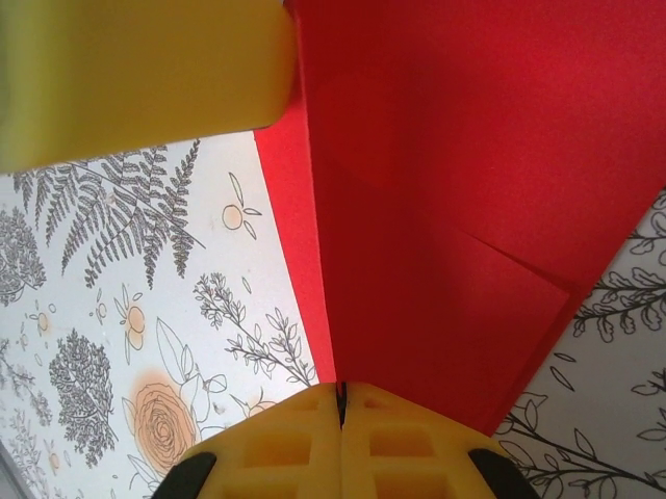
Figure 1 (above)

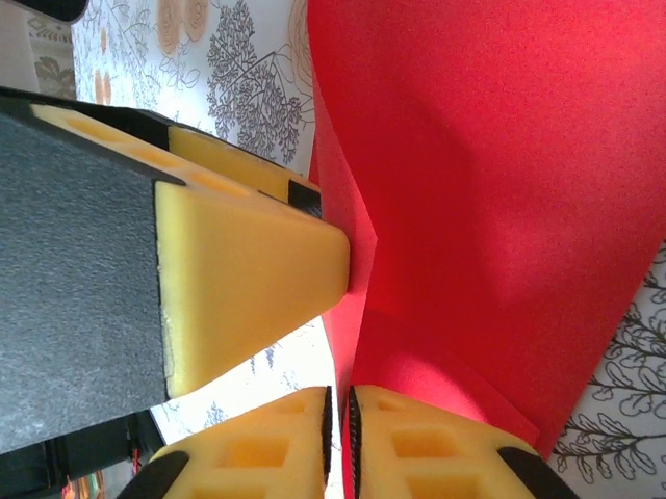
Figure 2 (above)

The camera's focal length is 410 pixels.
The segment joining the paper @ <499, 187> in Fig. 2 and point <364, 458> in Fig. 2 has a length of 0.06 meters.
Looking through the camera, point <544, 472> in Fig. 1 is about 0.08 meters away.
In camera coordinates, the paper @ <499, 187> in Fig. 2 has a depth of 0.08 meters.
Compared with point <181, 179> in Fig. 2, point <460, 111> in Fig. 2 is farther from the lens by 0.02 meters.
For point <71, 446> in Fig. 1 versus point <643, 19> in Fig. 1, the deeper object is point <71, 446> in Fig. 1.
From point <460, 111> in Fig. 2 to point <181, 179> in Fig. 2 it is 0.06 meters.
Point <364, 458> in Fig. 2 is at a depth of 0.06 meters.
